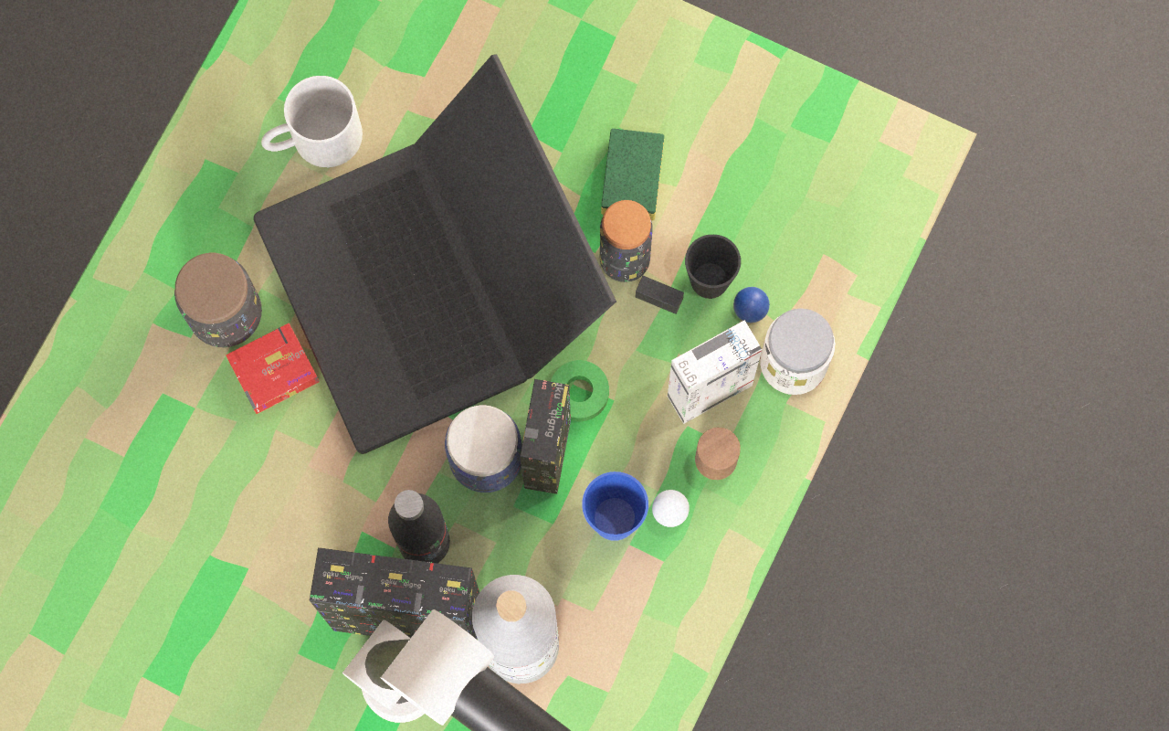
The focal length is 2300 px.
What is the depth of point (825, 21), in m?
3.650
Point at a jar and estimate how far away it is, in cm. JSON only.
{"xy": [483, 449], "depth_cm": 260.3}
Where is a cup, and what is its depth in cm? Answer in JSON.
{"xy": [615, 504], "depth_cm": 267.9}
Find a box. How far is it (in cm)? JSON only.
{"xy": [545, 436], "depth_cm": 252.3}
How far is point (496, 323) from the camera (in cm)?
272.5
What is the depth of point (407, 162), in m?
2.776
